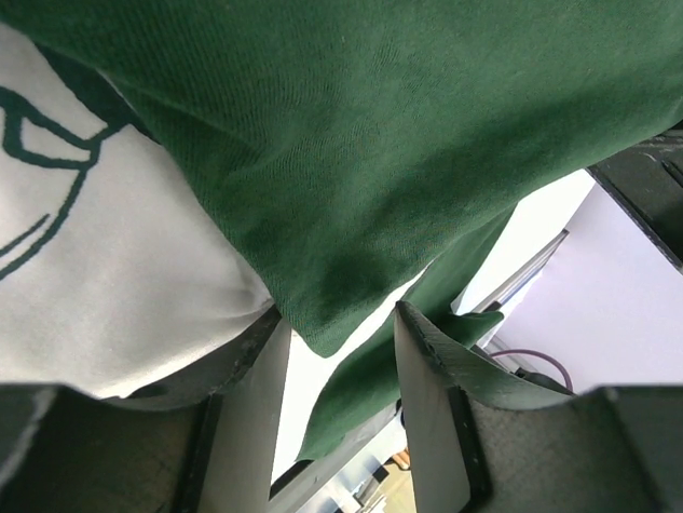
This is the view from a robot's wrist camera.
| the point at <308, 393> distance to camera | 0.20 m |
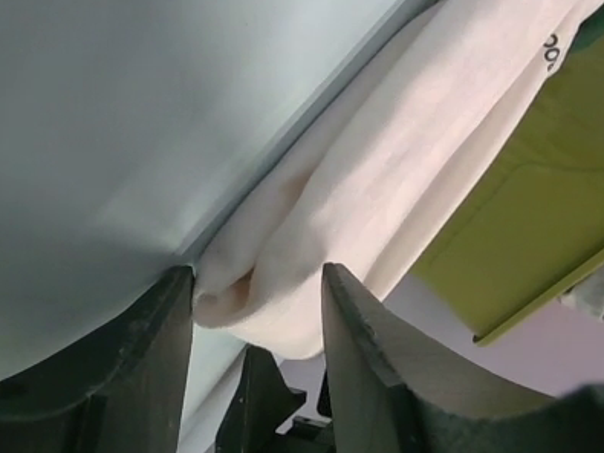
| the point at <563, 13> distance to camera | 0.18 m |
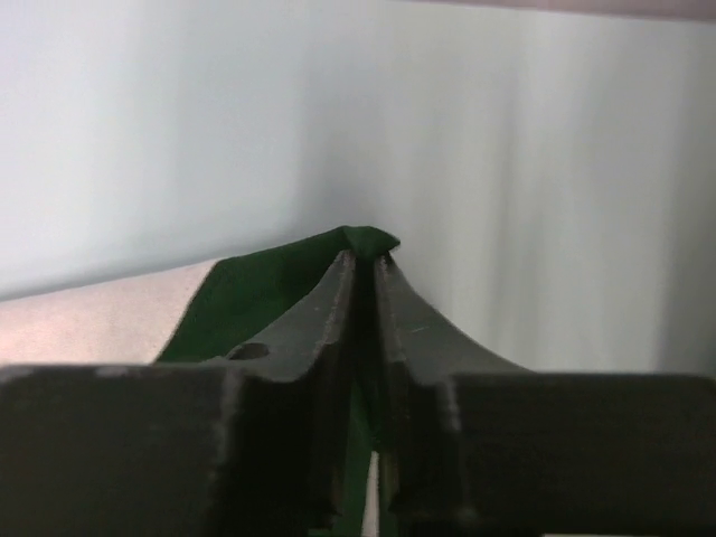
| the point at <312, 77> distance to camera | 0.20 m |
